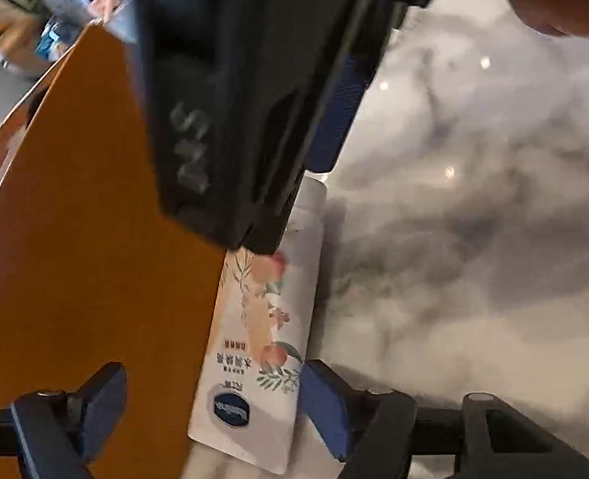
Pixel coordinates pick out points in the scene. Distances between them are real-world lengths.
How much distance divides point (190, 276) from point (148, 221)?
0.108 ft

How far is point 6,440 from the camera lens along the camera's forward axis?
80 mm

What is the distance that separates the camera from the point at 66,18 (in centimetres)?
178.8

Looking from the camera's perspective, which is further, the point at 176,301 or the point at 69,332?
the point at 176,301

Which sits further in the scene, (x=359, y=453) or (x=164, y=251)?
(x=164, y=251)

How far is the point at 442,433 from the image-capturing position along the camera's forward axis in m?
0.091

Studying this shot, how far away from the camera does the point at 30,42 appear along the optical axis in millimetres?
1939

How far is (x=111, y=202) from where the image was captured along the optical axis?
0.183 m

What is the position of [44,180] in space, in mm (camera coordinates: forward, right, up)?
(161, -96, 24)

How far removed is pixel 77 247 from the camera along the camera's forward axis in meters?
0.171

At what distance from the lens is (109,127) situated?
182mm

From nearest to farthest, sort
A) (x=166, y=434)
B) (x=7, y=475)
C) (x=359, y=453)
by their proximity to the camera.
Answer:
(x=359, y=453)
(x=7, y=475)
(x=166, y=434)

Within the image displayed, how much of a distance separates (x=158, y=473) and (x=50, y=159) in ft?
0.501

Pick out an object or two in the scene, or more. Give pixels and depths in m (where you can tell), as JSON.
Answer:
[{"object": "marble table", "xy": [495, 250]}, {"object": "orange box", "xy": [66, 250], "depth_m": 0.168}, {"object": "white tube", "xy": [259, 344]}]

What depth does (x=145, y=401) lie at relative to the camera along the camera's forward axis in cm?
19.2

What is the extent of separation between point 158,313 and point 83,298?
0.121 ft

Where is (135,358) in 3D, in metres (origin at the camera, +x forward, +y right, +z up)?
(0.189, -0.068, -0.052)

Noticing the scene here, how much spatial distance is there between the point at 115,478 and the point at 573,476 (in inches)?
7.41
